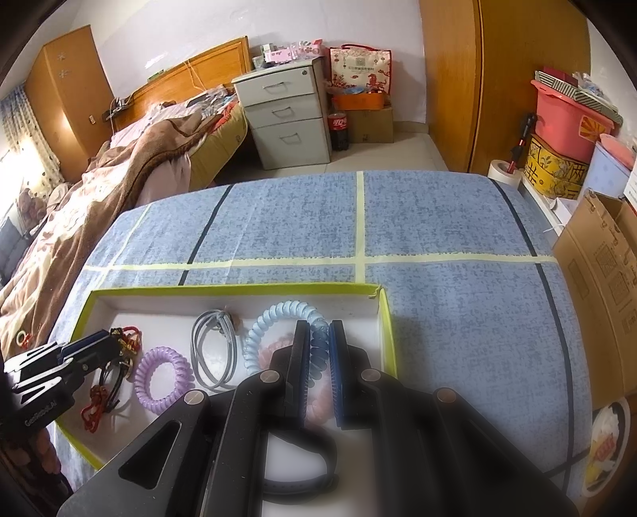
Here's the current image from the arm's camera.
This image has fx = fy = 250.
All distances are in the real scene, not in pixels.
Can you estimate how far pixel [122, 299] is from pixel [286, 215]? about 178 mm
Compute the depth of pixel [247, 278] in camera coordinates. about 186 mm
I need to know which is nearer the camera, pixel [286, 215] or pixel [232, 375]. pixel [232, 375]
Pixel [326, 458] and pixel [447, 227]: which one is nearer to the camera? pixel [326, 458]
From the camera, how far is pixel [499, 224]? about 173 mm
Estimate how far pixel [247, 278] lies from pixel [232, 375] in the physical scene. about 76 mm
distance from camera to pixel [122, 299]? about 173 mm
